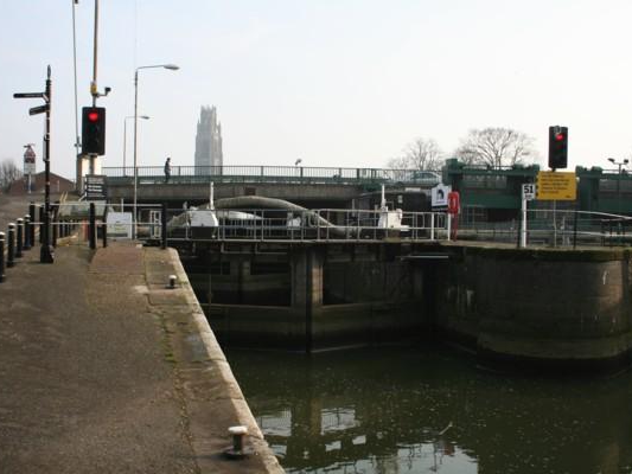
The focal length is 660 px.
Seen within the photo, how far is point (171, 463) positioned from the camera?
17.5 feet

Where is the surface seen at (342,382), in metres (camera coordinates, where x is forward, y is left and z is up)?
(17.80, -0.70, -3.92)

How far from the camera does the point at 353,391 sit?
665 inches

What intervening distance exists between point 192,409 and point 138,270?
7.30 m

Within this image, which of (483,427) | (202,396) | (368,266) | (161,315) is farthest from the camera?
(368,266)

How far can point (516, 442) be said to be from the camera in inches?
517

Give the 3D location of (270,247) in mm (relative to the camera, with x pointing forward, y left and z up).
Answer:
(23407, 1603, -359)

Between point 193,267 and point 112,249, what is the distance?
1318cm

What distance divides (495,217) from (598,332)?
41.3 meters

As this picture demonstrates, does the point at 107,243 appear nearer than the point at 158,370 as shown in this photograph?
No

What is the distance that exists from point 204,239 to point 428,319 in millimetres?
8551

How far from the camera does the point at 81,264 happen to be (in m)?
13.7

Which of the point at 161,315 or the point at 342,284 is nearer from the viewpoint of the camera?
the point at 161,315

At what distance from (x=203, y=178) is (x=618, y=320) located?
33.0 meters

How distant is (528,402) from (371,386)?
12.7ft

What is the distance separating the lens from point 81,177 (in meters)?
29.2

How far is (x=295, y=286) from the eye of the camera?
21522 millimetres

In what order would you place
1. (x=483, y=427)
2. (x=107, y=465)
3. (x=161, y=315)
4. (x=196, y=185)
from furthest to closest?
(x=196, y=185)
(x=483, y=427)
(x=161, y=315)
(x=107, y=465)

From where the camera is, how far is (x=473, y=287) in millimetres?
20741

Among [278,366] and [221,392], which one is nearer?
[221,392]

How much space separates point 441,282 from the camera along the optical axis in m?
23.2

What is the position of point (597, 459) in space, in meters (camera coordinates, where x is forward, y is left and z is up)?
(12.63, -5.33, -4.22)

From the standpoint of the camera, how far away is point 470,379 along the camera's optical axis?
1791cm
